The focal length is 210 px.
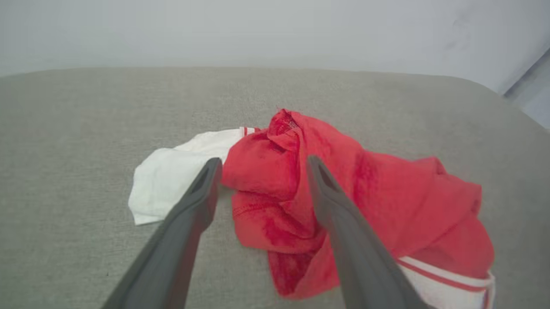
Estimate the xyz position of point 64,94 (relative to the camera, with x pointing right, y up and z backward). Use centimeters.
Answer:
(-29.7, 8.5, -28.3)

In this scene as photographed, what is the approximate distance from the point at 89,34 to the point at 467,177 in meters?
0.753

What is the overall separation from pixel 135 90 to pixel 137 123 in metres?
0.082

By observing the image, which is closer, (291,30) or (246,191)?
(246,191)

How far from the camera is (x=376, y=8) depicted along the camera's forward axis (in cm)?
53.2

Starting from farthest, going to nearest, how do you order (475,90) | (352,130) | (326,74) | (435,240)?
(475,90)
(326,74)
(352,130)
(435,240)

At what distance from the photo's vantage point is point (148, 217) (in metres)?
0.179

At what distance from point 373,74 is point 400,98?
0.102 m

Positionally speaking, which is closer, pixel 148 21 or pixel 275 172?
pixel 275 172

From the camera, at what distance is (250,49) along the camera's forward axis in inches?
21.56

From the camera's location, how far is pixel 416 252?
149mm

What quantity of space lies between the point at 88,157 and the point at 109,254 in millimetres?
113

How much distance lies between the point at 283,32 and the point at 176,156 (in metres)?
0.479

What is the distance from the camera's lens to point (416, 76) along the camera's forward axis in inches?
19.09

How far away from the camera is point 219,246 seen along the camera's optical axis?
0.178 m

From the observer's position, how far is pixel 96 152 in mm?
221

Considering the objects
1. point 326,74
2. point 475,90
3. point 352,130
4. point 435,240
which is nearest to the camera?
point 435,240

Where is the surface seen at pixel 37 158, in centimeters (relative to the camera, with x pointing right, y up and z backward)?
(-24.7, -0.4, -20.8)

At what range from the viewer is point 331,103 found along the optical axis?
0.335 meters

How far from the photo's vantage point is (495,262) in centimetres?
20.8

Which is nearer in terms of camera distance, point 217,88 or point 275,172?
point 275,172

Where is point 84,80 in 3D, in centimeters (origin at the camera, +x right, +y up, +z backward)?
(-29.5, 11.5, -31.2)

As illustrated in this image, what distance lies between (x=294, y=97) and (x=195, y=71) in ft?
0.595
